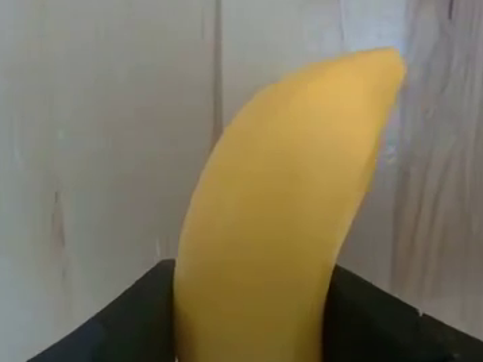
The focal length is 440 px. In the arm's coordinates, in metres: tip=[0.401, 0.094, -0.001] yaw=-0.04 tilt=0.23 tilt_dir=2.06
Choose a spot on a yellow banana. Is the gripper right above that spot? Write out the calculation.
Yellow banana: pixel (282, 188)
Spot straight below the gripper: (243, 274)
Offset right in the image ≈ 0.007 m
Offset up in the image ≈ 0.024 m
Image right, in the arm's axes = (cos(yaw), sin(yaw)) = (cos(-0.04), sin(-0.04)) = (0.999, -0.040)
Image up, in the arm's axes = (-sin(yaw), cos(yaw)) = (0.040, 0.999)
Move = offset right × image right + offset up × image up = 0.007 × (0.999, -0.040) + 0.024 × (0.040, 0.999) = (0.008, 0.024) m
Goal = tip + move = (0.401, 0.094) + (0.008, 0.024) = (0.409, 0.118) m
Length of the move = √(0.008² + 0.024²) = 0.025 m
Lined up (within 0.02 m)? 0.025 ≥ 0.02, so no
